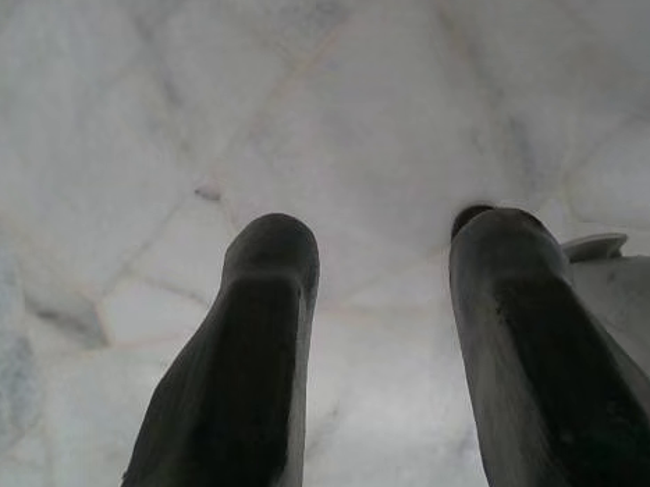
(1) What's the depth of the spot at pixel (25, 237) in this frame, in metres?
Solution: 0.68m
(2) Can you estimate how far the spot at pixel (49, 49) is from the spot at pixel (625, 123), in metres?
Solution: 0.65m
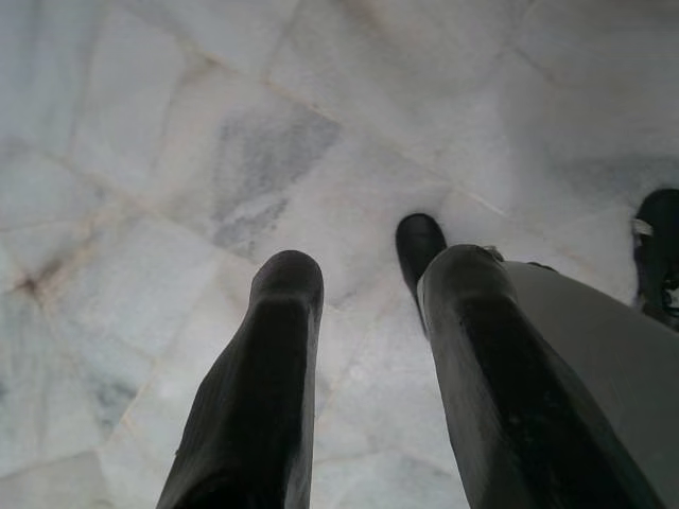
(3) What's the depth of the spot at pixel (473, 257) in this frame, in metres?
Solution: 0.09m
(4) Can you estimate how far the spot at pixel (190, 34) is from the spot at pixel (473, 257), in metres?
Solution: 0.63m
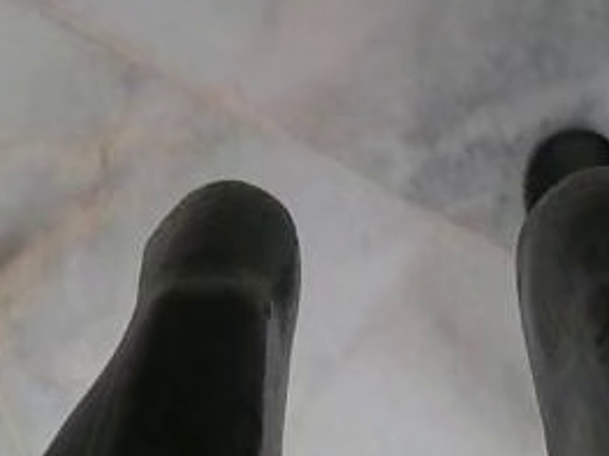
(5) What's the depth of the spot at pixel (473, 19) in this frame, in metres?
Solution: 0.57m
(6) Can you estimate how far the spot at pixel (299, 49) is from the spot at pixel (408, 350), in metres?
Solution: 0.21m
